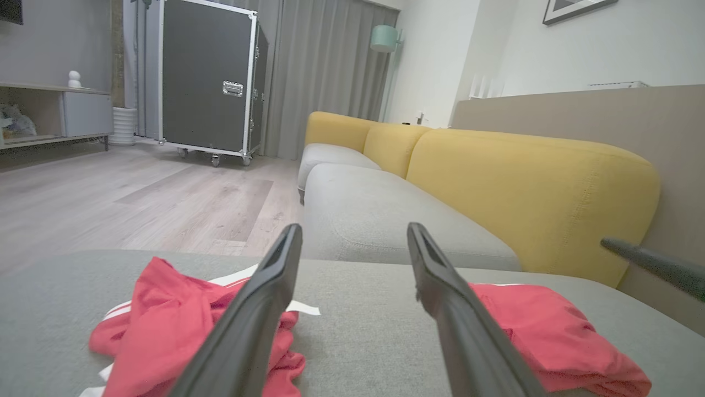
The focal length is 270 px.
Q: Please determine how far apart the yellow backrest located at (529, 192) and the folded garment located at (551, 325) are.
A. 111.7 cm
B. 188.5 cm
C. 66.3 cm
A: C. 66.3 cm
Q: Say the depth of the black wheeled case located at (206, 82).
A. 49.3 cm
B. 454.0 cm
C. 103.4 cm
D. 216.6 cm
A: D. 216.6 cm
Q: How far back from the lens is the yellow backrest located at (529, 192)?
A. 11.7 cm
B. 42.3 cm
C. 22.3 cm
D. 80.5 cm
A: D. 80.5 cm
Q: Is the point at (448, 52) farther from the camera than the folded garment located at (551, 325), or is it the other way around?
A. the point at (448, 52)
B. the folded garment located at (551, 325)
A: A. the point at (448, 52)
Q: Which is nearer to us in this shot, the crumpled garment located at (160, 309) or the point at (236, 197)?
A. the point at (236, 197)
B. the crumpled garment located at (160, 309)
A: B. the crumpled garment located at (160, 309)
